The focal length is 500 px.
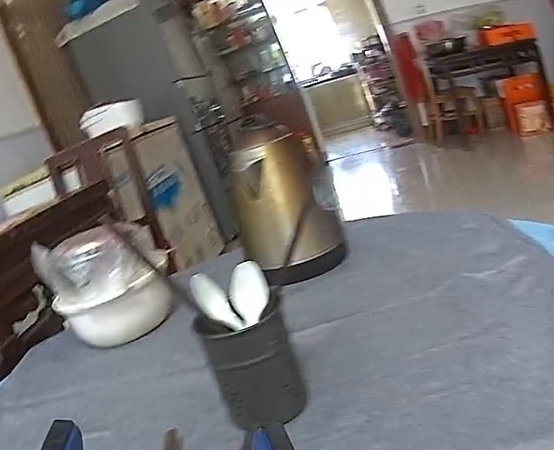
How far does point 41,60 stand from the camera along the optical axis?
267.8 cm

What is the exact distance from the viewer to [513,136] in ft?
12.020

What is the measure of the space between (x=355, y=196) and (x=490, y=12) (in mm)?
2390

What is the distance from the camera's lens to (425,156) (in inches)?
150.62

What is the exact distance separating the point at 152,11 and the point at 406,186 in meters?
1.936

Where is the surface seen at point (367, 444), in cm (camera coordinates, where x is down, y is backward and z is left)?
(15.7, -34.0, -7.3)

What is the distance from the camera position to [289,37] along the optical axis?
15.052 ft

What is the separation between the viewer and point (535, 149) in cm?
317.1

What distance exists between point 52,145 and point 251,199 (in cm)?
229.7

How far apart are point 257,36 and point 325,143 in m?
1.215

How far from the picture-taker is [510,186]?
8.624 feet

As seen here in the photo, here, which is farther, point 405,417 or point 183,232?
point 183,232

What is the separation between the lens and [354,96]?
15.728 ft

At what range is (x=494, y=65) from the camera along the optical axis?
3668 mm

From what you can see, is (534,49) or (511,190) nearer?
(511,190)

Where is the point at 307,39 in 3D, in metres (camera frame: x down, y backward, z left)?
(-1.780, -4.585, -0.353)

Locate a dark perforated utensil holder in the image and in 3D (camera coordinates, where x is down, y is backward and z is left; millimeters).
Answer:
(255,370), at (113, -381, 15)

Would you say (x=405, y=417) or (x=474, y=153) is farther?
(x=474, y=153)
